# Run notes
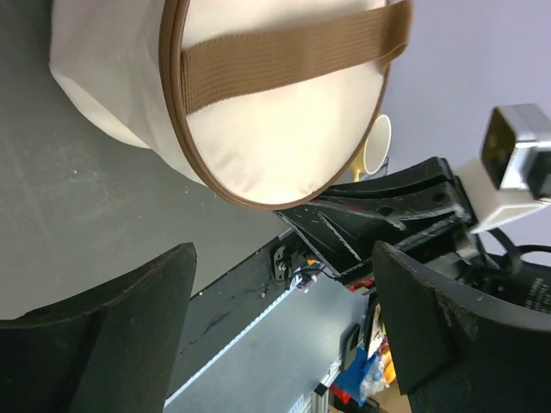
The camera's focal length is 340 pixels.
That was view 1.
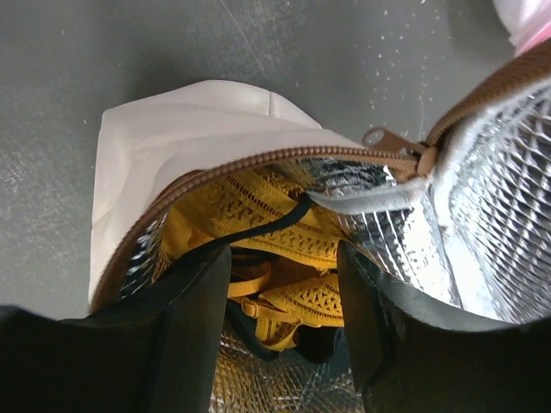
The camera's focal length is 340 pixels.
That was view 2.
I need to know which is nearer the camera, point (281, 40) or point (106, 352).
Point (106, 352).
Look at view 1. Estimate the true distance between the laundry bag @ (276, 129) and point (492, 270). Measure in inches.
7.4 inches.
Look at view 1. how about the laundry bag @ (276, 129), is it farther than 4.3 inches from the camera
Yes.
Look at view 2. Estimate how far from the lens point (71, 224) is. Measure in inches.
8.5 inches.
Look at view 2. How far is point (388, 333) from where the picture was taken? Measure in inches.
3.0 inches.
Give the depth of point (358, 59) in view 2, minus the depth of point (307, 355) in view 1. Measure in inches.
-19.8 inches.
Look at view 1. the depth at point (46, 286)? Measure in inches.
10.6 inches.
